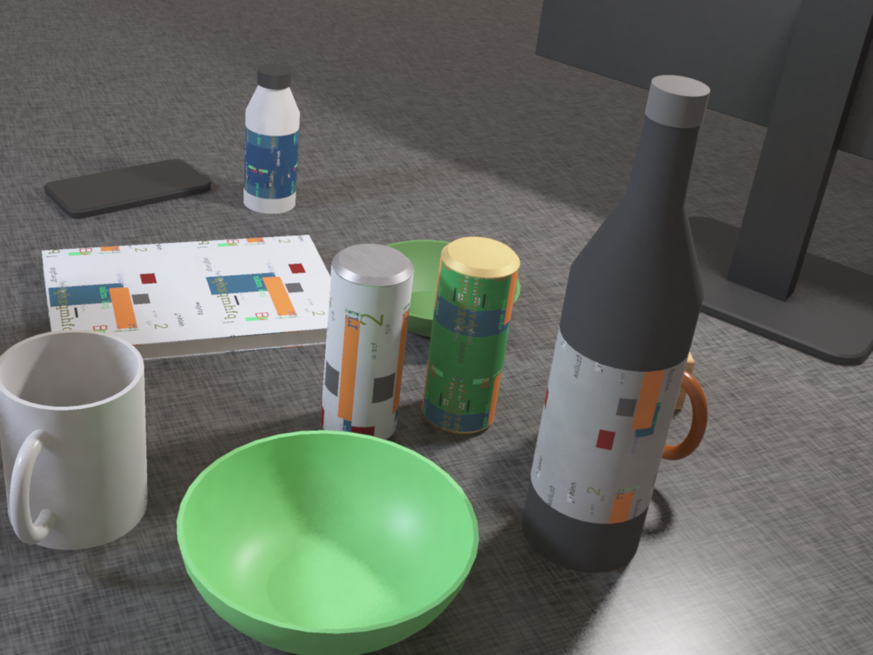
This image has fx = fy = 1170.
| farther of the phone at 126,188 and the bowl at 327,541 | The phone |
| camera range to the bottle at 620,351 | 641 millimetres |
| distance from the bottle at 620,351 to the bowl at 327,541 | 218 millimetres |
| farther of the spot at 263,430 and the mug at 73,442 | The spot at 263,430 |
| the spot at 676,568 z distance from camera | 737 millimetres |
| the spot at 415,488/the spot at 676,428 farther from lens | The spot at 676,428 |
